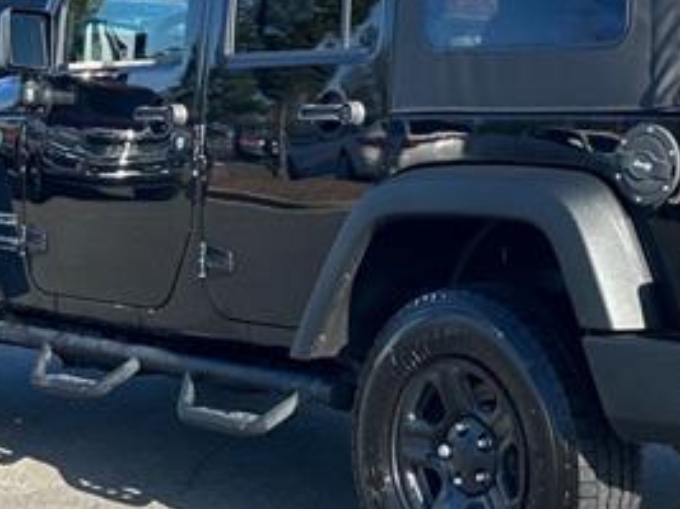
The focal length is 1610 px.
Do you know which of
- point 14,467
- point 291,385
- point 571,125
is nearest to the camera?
point 571,125

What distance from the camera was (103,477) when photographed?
6003 millimetres

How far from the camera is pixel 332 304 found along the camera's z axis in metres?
4.49

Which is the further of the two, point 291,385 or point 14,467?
point 14,467

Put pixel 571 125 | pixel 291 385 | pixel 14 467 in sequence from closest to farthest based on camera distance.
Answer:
pixel 571 125 → pixel 291 385 → pixel 14 467

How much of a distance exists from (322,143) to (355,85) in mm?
205

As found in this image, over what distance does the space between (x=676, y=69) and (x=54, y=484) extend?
3.05 meters

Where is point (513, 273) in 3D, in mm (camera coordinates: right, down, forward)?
(477, 53, 4423)

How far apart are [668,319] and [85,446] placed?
3249mm

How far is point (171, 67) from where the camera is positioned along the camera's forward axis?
17.3ft

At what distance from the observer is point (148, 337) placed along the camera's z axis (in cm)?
560

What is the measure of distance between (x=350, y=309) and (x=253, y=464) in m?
1.69

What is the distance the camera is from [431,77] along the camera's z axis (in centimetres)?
435

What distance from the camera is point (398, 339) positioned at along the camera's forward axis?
14.3ft

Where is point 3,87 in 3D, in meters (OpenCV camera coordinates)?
(-1.27, -0.63, 6.21)

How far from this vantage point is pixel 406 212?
166 inches

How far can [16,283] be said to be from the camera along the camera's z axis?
6166 mm

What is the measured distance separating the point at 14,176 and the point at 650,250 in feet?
9.83

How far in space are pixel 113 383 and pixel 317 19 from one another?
4.62 feet

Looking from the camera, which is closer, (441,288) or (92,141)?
(441,288)

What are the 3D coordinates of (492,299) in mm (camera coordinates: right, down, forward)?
(399, 117, 4201)

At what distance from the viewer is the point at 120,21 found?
5.63m

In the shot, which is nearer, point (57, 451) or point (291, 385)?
point (291, 385)
